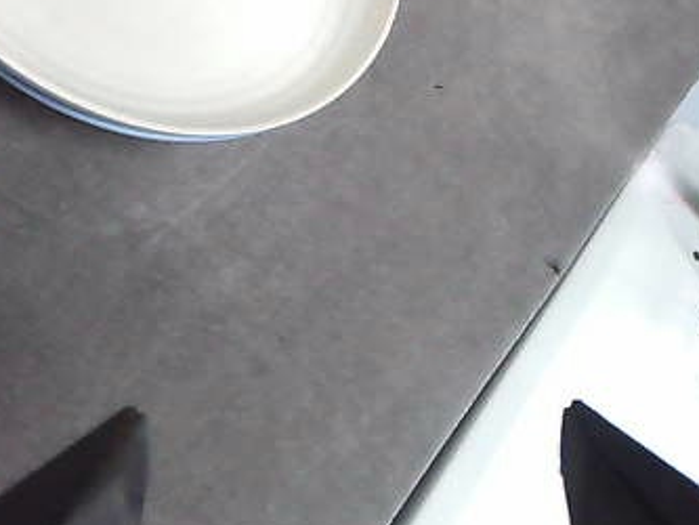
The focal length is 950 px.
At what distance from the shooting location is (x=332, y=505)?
37.7 cm

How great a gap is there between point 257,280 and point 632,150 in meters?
0.24

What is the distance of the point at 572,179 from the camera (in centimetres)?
49.5

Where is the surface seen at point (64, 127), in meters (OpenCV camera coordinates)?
(-0.113, -0.054, 0.375)

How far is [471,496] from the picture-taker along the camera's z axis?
406 mm

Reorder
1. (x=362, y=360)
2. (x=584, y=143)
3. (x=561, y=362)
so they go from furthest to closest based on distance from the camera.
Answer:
(x=584, y=143), (x=561, y=362), (x=362, y=360)

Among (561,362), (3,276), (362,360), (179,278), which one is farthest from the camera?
(561,362)

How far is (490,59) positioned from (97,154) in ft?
0.73

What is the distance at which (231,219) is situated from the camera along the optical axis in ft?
1.30

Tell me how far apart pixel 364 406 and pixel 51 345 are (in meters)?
0.13

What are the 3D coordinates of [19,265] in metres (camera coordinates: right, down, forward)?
(-0.120, 0.001, 0.351)

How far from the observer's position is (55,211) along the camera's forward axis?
363mm

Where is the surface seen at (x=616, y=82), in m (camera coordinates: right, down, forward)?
(0.152, -0.102, 0.537)

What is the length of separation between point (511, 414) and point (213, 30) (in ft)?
0.71

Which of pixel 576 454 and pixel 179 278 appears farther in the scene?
pixel 179 278

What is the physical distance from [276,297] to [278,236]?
0.089 ft

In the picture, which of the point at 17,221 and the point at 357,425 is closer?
the point at 17,221

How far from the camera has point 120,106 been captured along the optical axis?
0.38 m

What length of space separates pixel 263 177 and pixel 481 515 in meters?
0.17

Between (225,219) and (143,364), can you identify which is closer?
(143,364)

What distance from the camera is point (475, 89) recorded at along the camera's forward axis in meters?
0.49

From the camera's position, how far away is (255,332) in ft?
1.27

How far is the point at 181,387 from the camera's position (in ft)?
1.20
